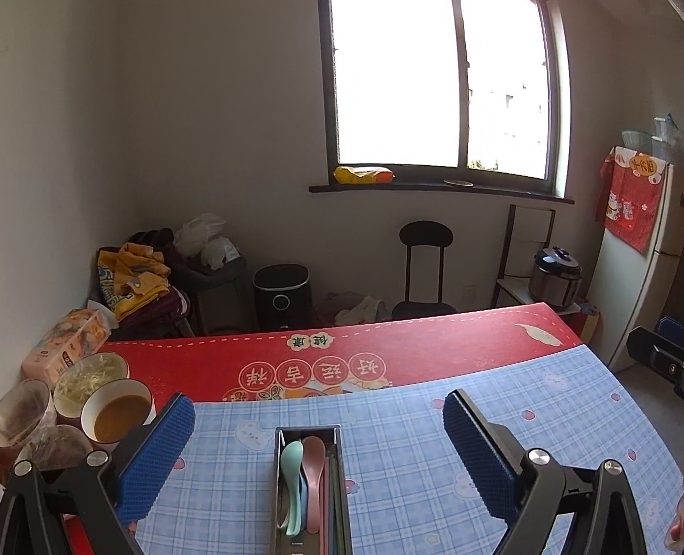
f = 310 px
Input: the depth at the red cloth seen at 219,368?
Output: 578 mm or so.
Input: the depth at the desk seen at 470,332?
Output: 682 mm or so.
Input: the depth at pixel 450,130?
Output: 1365 mm or so.
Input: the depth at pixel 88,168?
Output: 731 mm or so.
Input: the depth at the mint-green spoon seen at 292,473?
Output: 344 mm or so.
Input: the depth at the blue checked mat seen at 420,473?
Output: 376 mm or so.
